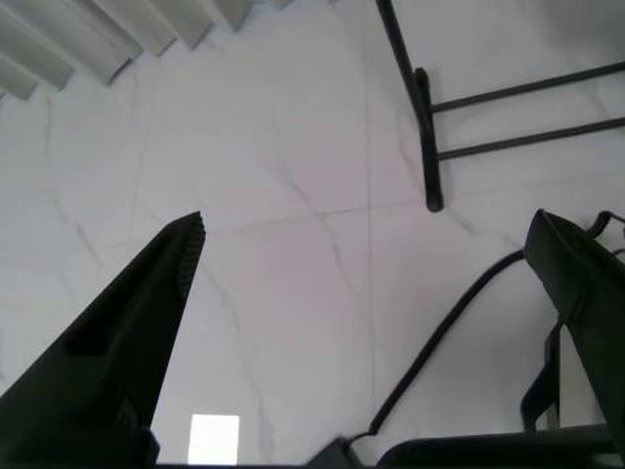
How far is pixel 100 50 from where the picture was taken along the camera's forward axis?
5.263 feet

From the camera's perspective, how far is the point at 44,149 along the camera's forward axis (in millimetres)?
1716

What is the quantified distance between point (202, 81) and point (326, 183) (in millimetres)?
658

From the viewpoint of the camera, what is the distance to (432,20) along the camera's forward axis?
1202 millimetres

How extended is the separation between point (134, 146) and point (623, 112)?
1455 millimetres

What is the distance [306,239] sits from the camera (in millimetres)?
1142

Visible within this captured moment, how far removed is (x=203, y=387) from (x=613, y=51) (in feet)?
4.317

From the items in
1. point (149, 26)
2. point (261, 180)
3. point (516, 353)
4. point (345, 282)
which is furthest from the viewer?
point (149, 26)

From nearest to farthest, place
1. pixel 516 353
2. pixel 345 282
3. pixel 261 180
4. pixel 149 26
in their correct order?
pixel 516 353
pixel 345 282
pixel 261 180
pixel 149 26

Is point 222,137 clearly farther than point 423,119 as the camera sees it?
Yes

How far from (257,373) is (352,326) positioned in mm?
275

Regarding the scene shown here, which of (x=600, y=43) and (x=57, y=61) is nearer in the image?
(x=600, y=43)

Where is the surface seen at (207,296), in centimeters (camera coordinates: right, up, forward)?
(-29.2, -17.4, 120.5)

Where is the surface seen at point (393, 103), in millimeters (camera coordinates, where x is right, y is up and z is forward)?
(226, 362, 1166)

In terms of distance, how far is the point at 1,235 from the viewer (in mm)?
1646

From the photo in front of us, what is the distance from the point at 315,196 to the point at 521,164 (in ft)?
1.719

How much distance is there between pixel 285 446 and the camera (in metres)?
0.998

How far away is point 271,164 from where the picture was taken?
1.263m

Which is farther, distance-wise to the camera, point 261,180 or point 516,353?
point 261,180

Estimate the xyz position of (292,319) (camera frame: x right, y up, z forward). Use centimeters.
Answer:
(-5.0, -21.8, 108.8)

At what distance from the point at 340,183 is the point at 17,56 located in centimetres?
140.3

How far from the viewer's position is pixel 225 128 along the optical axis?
1383mm

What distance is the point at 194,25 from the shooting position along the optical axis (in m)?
1.499
